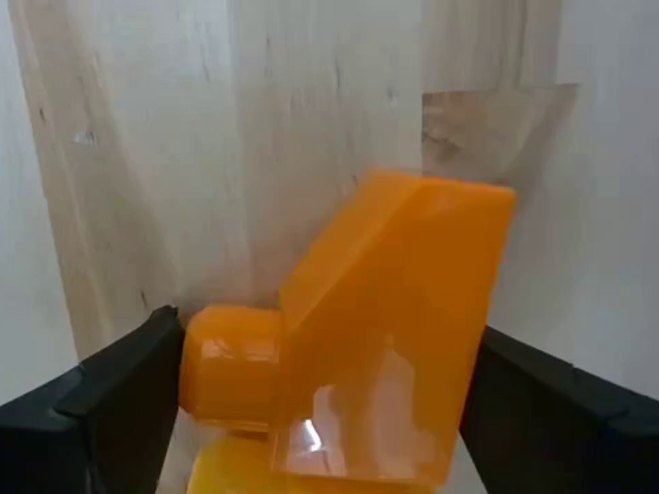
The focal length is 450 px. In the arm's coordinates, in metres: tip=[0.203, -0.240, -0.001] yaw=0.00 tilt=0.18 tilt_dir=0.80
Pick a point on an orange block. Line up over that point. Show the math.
Orange block: pixel (378, 330)
Where the gripper would land: (312, 328)
Gap right in the picture ≈ 0.008 m
Gap up in the picture ≈ 0.009 m
Picture right, in the arm's axes = (cos(yaw), sin(yaw)) = (cos(0.00), sin(0.00)) = (1.000, 0.000)
Picture up, in the arm's axes = (-sin(yaw), cos(yaw)) = (0.000, 1.000)
Move = gap right · picture right + gap up · picture up = 0.008 · (1.000, 0.000) + 0.009 · (0.000, 1.000) = (0.008, 0.009) m
New position = tip + move = (0.203, -0.240) + (0.008, 0.009) = (0.211, -0.231) m
Length of the move = √(0.008² + 0.009²) = 0.012 m
Lined up already (within 0.02 m)? 0.012 < 0.02, so yes
